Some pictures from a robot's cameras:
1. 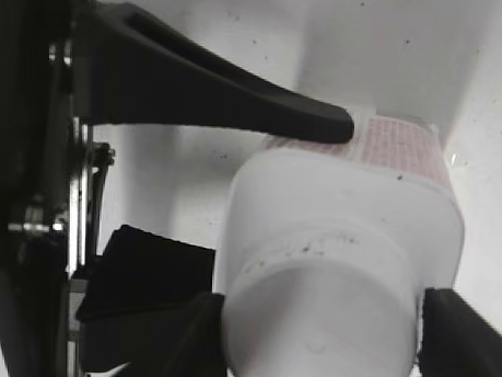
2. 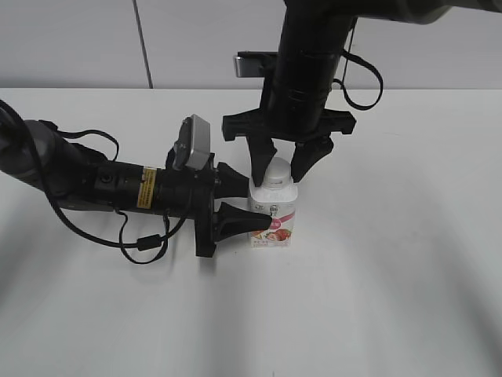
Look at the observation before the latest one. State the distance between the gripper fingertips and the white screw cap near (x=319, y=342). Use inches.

~0.8 inches

